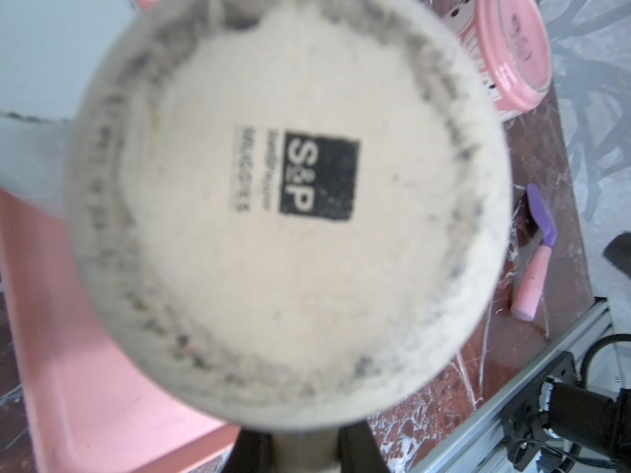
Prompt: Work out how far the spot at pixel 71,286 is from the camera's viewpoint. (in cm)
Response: About 14.4cm.

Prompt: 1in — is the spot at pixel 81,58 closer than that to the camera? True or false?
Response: False.

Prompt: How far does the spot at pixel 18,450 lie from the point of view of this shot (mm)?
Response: About 131mm.

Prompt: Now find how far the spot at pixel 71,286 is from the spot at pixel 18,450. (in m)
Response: About 0.077m.

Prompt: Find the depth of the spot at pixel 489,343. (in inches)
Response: About 13.0in.

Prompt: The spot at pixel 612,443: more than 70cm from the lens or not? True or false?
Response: False.

